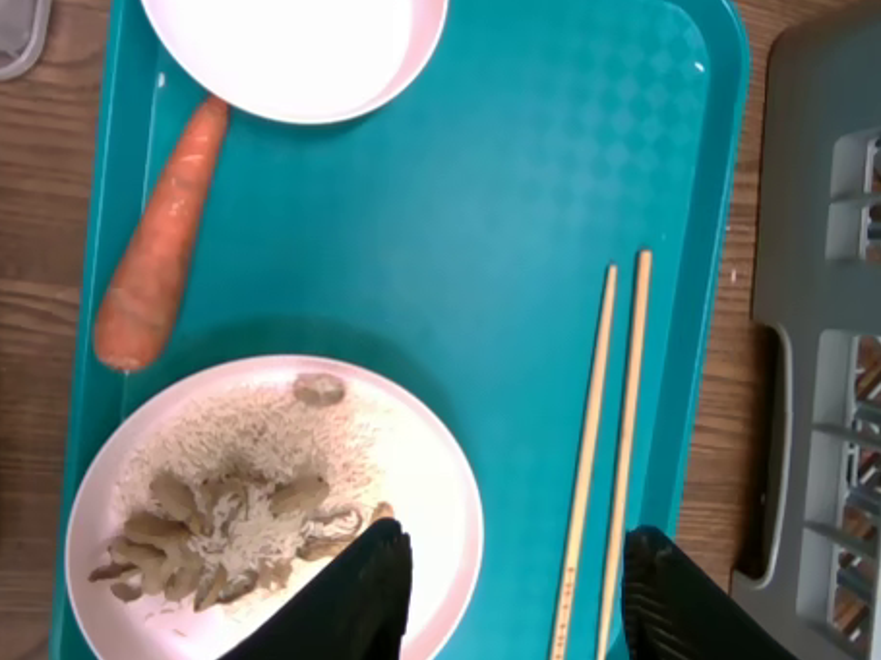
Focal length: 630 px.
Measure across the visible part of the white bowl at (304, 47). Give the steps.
Physical size: about 10.4 cm
Opposite edges: (169, 51), (432, 51)
Size in pixels = 432 - 169 = 263 px
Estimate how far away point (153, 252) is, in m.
0.266
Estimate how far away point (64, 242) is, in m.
0.280
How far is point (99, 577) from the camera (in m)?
0.277
